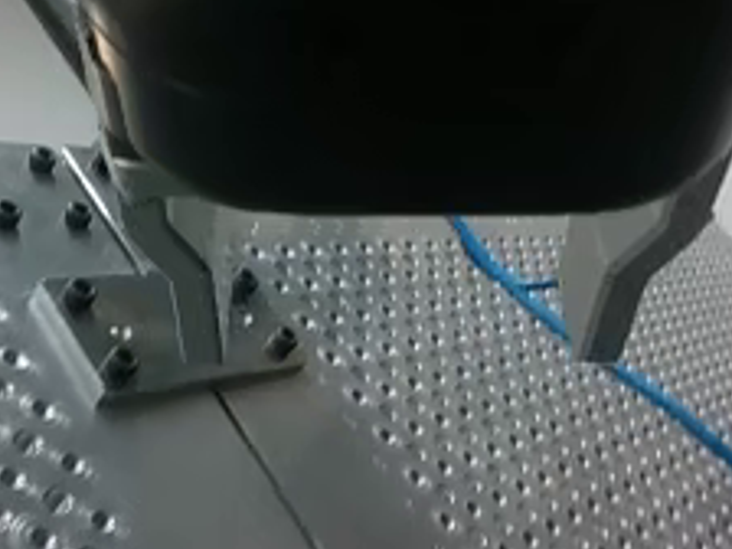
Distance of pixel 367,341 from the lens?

0.432m

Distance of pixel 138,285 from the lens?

0.354m

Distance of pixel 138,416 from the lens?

0.316m

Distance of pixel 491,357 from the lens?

0.492m

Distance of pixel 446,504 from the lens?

0.383m

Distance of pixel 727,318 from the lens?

0.761m

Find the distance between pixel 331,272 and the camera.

0.456m

